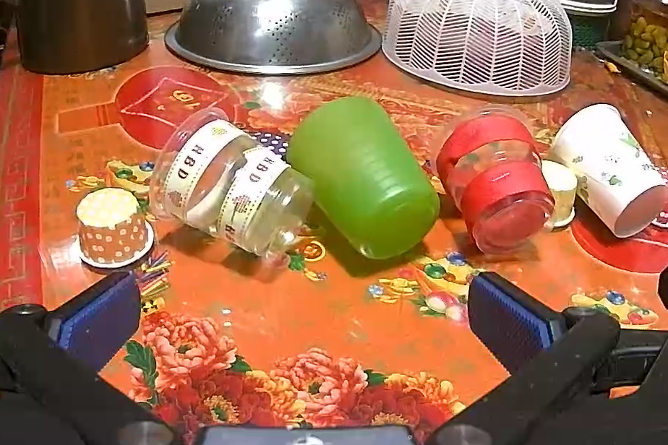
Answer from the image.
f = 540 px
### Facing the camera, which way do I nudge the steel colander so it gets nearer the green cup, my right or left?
left

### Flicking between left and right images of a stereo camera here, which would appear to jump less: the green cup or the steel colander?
the steel colander

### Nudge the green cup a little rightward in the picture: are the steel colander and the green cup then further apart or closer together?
further apart

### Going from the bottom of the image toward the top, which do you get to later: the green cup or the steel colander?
the steel colander

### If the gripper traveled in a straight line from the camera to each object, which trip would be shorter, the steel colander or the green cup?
the green cup

